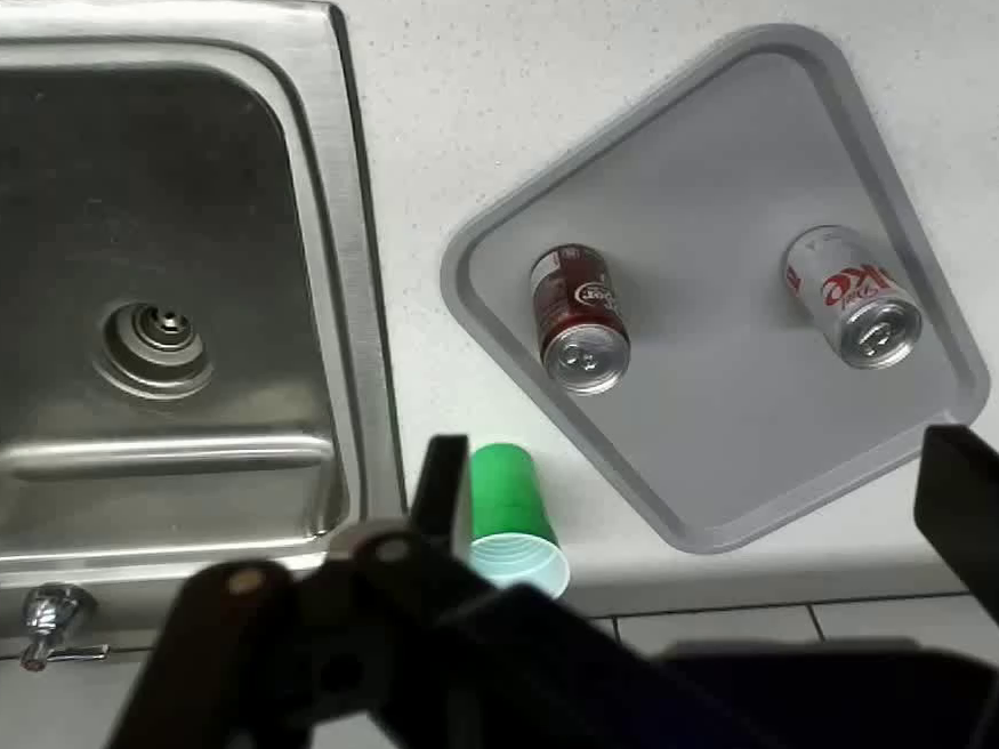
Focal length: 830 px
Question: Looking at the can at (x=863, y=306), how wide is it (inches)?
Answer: 2

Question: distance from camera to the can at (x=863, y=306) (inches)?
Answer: 20

